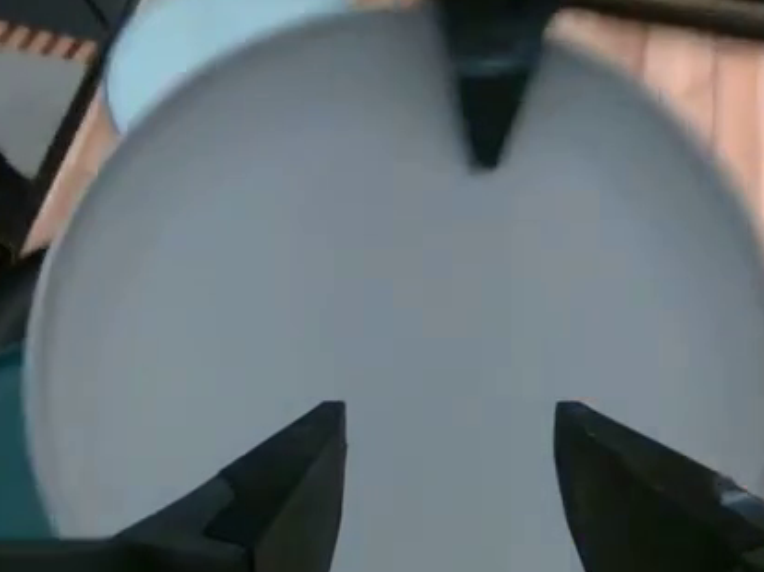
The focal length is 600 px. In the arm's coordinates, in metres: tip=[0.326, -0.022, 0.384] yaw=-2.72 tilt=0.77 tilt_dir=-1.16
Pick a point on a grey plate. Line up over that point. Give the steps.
Grey plate: at (296, 266)
Going straight down, the gripper lands at: (405, 537)
Gap right in the picture: about -0.048 m
Gap up in the picture: about 0.081 m
Picture right, in the arm's axes = (cos(yaw), sin(yaw)) = (cos(-2.72), sin(-2.72)) = (-0.912, -0.409)
Picture up, in the arm's axes = (-sin(yaw), cos(yaw)) = (0.409, -0.912)
Move = gap right * picture right + gap up * picture up = -0.048 * (-0.912, -0.409) + 0.081 * (0.409, -0.912) = (0.077, -0.054) m
Goal = tip + move = (0.326, -0.022) + (0.077, -0.054) = (0.403, -0.076) m
Length of the move = sqrt(0.077^2 + (-0.054)^2) = 0.094 m
Lined up before moving (within 0.02 m)? 0.094 >= 0.02, so no
